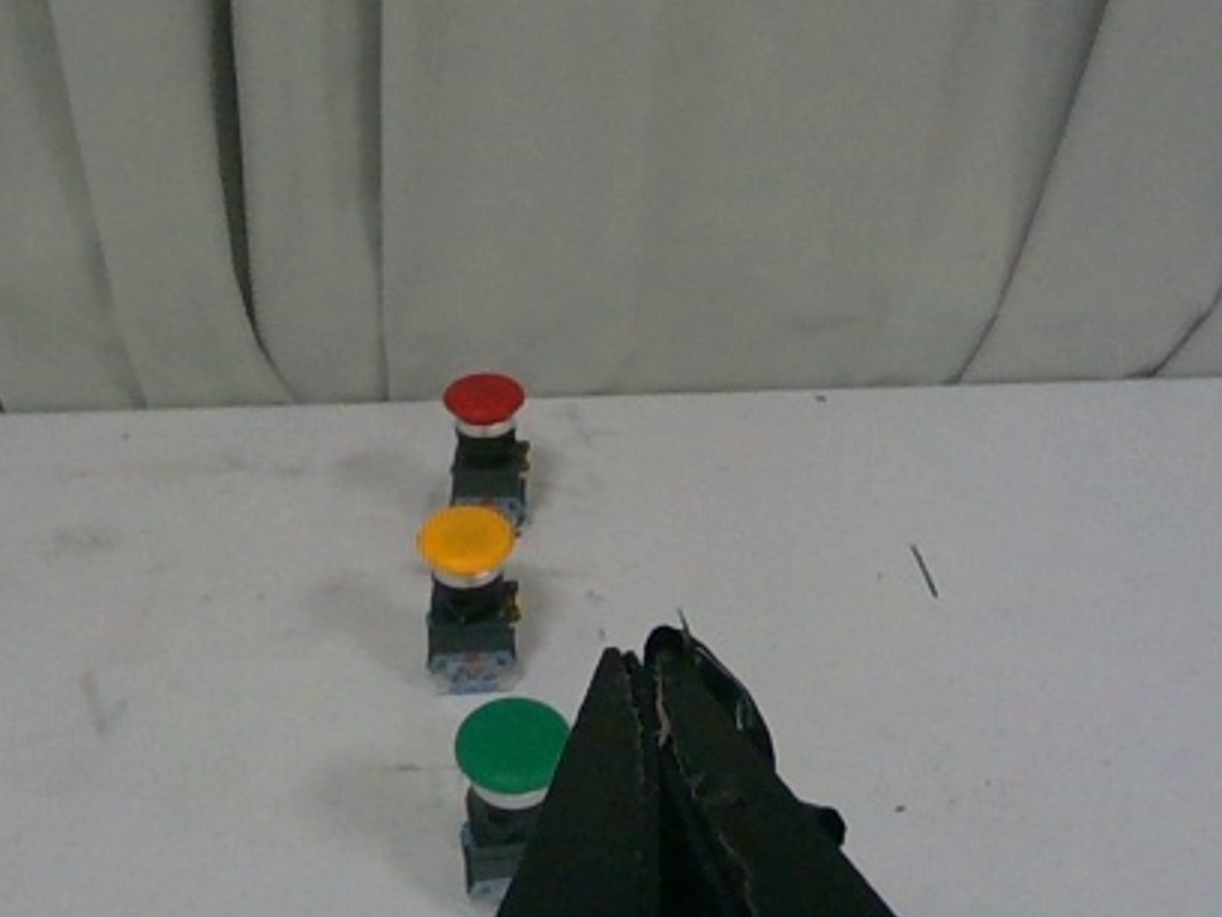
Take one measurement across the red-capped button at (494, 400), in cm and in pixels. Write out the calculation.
True size ≈ 3.7 cm
Edges: (444, 400), (522, 400)
Size in the image = 522 − 444 = 78 px
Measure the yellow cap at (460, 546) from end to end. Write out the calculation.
True size ≈ 3.7 cm
Edges: (420, 546), (513, 546)
Size in the image = 513 − 420 = 93 px
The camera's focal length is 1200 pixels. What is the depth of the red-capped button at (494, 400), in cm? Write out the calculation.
Depth = focal length × true size / size in the image = 1200 × 3.7 / 78 = 56.9 cm
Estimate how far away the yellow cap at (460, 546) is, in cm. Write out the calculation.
Depth = focal length × true size / size in the image = 1200 × 3.7 / 93 = 47.7 cm
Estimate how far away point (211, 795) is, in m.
0.465
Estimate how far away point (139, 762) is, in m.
0.479
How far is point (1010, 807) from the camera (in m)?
0.447
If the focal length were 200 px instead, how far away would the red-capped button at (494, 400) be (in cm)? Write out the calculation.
Depth = focal length × true size / size in the image = 200 × 3.7 / 78 = 9.5 cm
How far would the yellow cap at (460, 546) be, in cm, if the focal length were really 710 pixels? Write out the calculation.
Depth = focal length × true size / size in the image = 710 × 3.7 / 93 = 28.2 cm
